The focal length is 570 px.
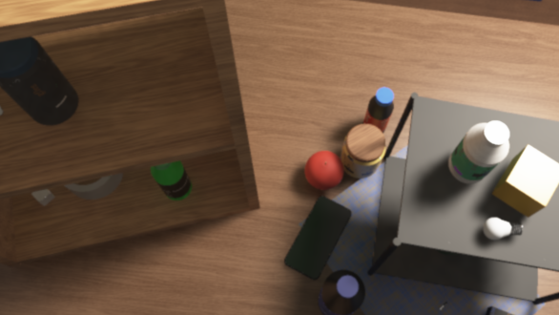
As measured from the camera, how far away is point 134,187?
1.03m

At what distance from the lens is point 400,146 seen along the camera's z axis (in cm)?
107.2

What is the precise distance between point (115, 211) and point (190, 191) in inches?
5.14

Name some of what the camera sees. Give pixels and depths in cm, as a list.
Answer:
- bottle (380, 109): 97.8 cm
- box (528, 181): 71.0 cm

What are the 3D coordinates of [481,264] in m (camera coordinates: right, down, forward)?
(0.356, 0.190, 0.982)

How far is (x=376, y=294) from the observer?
3.207ft

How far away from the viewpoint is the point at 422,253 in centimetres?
99.1

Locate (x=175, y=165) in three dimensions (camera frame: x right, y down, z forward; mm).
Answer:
(-164, 13, 915)

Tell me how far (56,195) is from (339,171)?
1.622ft

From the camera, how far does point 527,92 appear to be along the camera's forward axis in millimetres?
1109

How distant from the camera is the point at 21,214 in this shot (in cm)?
102.0

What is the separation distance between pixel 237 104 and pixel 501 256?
15.93 inches

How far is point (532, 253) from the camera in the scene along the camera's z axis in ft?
2.41

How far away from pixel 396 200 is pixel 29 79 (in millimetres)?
642

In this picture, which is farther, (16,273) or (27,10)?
(16,273)

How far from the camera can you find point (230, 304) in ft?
3.21
